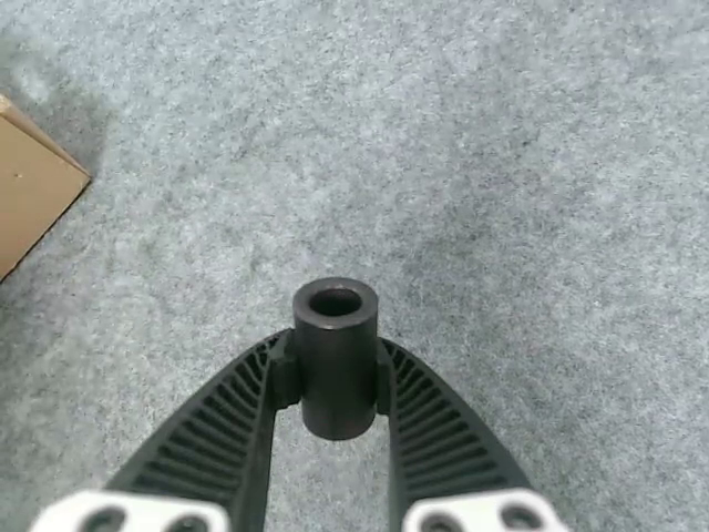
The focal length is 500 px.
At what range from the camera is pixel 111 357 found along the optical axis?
0.255 m

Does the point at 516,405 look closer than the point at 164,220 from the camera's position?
Yes

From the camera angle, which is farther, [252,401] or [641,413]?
[641,413]

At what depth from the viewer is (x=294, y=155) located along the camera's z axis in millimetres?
274

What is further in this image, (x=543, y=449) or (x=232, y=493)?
(x=543, y=449)

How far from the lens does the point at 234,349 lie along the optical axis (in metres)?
0.242

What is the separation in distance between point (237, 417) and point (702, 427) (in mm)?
180

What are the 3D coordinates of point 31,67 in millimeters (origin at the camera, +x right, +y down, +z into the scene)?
(-222, -135, 353)

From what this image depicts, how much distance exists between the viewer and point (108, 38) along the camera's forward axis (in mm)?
344

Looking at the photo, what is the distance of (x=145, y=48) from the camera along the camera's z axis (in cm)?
33.1

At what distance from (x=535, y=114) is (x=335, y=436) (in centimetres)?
19.4

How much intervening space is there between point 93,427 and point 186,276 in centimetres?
8.4

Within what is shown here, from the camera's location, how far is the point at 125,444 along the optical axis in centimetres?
23.7

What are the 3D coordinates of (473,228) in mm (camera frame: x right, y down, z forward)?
(58, -14, 237)

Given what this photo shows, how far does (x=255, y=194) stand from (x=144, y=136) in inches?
3.48

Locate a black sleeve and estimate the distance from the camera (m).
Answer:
(336, 331), 0.111 m

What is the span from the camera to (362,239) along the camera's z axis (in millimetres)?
247

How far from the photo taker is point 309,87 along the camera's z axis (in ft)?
0.947
